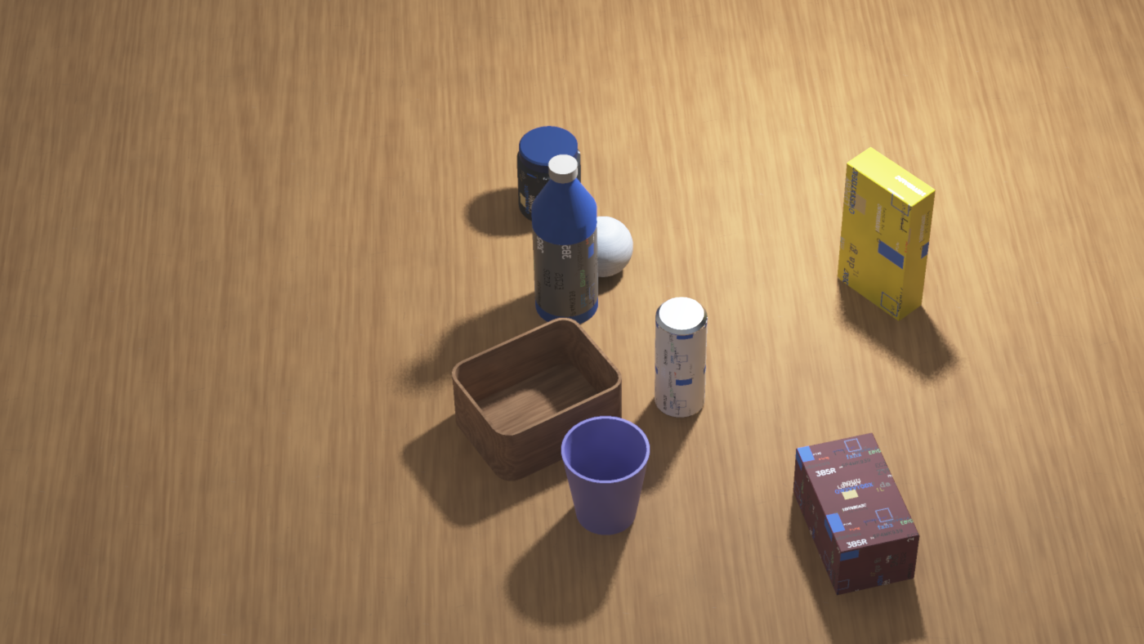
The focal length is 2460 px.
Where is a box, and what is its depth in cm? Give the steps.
Pixel: (855, 513)
Endpoints: (826, 442), (885, 584)
Size in pixels = √((885 - 826)² + (584 - 442)²) = 154 px
Real size ≈ 15.4 cm
Distance = focal length × real size / size in pixels = 2460 × 15.4 / 154 = 246.0 cm
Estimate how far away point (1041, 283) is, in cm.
271.4
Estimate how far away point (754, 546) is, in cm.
246.4
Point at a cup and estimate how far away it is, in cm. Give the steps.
Pixel: (605, 471)
Endpoints: (597, 417), (624, 530)
Size in pixels = √((624 - 597)² + (530 - 417)²) = 116 px
Real size ≈ 11.7 cm
Distance = focal length × real size / size in pixels = 2460 × 11.7 / 116 = 248.1 cm
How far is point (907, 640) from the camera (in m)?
2.380
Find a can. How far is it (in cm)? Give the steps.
Pixel: (680, 357)
Endpoints: (655, 357), (705, 358)
Size in pixels = √((705 - 655)² + (358 - 357)²) = 50 px
Real size ≈ 5.1 cm
Distance = focal length × real size / size in pixels = 2460 × 5.1 / 50 = 250.9 cm
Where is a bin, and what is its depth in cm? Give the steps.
Pixel: (533, 395)
Endpoints: (463, 433), (611, 363)
Size in pixels = √((611 - 463)² + (433 - 363)²) = 164 px
Real size ≈ 17.0 cm
Distance = focal length × real size / size in pixels = 2460 × 17.0 / 164 = 255.0 cm
